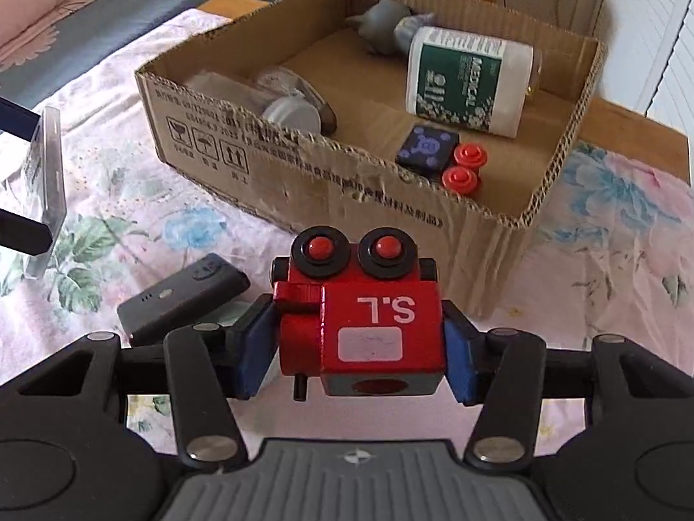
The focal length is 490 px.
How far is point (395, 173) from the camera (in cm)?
21.3
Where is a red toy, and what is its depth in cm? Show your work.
Pixel: (360, 308)
Opposite edges: (280, 313), (441, 308)
Apparent size = √((441 - 280)² + (313 - 308)²) = 161 px
Real size ≈ 4.2 cm
Depth = focal length · real size / apparent size = 490 · 4.2 / 161 = 12.8 cm
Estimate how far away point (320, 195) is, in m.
0.250
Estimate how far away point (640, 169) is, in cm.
34.2
